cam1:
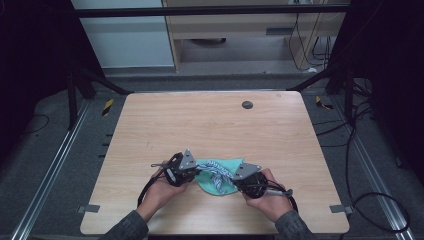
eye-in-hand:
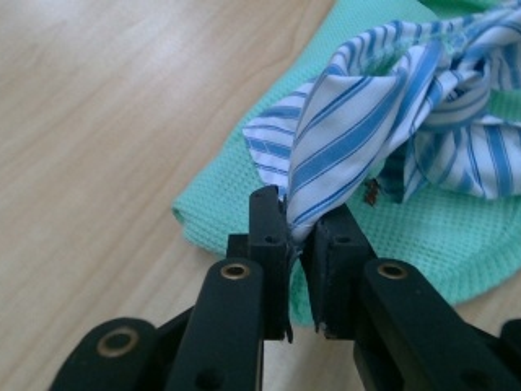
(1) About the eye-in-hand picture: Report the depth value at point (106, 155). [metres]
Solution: 0.18 m
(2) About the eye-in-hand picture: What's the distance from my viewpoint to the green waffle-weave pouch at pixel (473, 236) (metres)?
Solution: 0.13 m
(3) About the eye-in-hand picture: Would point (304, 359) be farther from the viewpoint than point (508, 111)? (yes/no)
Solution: No
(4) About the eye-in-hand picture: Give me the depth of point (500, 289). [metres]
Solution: 0.13 m
